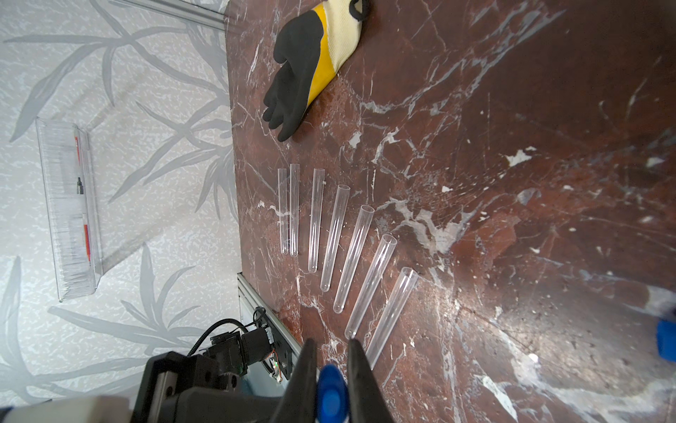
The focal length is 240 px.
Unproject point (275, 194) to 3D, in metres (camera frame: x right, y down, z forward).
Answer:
(-0.107, -0.033, 0.471)

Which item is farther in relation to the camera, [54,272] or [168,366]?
[54,272]

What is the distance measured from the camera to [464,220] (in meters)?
0.181

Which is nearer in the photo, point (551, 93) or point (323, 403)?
point (323, 403)

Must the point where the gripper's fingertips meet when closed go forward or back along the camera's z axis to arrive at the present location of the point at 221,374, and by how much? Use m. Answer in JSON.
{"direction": "forward", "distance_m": 0.083}

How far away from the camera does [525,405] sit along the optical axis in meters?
0.160

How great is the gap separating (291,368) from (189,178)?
0.557 m

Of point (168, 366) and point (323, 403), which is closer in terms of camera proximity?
point (323, 403)

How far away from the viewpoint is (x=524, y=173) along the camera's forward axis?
0.487 feet

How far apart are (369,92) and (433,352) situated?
0.242 m

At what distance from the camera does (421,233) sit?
212 mm

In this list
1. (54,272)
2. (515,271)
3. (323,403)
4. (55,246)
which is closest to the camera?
(323,403)

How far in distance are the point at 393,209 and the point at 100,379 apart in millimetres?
904

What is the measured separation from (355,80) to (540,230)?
211mm

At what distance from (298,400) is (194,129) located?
787mm

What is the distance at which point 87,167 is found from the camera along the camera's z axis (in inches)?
21.75

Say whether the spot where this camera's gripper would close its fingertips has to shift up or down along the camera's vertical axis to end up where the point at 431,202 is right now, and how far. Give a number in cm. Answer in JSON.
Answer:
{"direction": "up", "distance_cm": 5.9}

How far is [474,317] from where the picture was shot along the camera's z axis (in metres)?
0.182

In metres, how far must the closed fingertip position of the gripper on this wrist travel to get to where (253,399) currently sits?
0.070

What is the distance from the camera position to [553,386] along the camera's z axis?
147 mm

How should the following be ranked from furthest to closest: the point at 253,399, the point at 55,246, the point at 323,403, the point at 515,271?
the point at 55,246
the point at 515,271
the point at 253,399
the point at 323,403

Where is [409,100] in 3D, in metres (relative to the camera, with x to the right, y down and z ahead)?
(0.070, -0.092, 0.209)

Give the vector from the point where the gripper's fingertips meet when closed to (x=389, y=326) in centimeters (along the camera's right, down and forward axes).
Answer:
(6.3, 6.1, 15.6)

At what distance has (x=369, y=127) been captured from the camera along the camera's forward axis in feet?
0.824

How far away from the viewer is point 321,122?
321 millimetres

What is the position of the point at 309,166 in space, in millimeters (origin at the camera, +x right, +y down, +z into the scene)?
(-31, -64, 357)

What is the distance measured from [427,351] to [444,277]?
73 millimetres
